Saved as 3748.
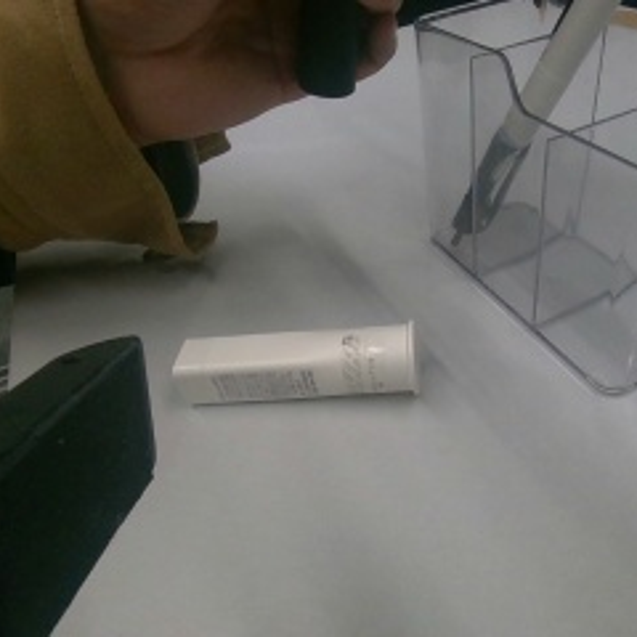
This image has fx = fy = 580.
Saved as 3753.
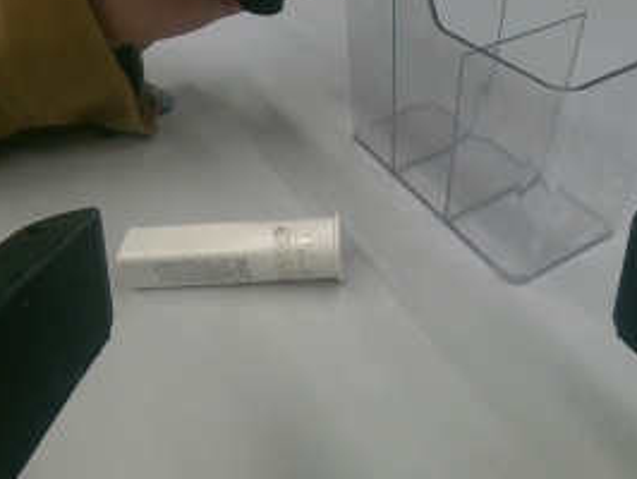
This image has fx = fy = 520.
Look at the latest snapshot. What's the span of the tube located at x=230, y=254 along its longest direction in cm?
8.6

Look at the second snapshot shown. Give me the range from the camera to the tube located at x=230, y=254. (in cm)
20.0

